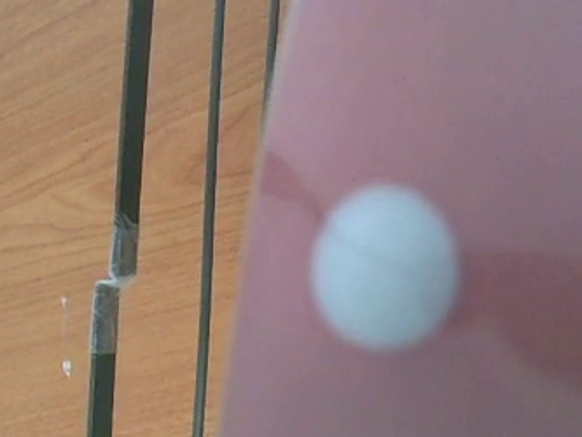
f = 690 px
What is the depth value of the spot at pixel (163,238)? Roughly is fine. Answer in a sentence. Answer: The z-distance from the camera to the spot at pixel (163,238) is 34 centimeters.
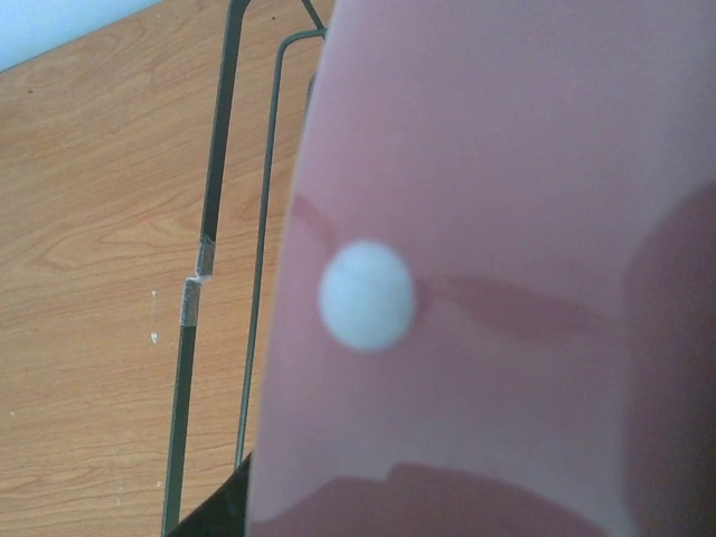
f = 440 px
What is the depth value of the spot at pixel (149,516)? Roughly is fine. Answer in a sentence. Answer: The z-distance from the camera to the spot at pixel (149,516) is 32 centimeters.
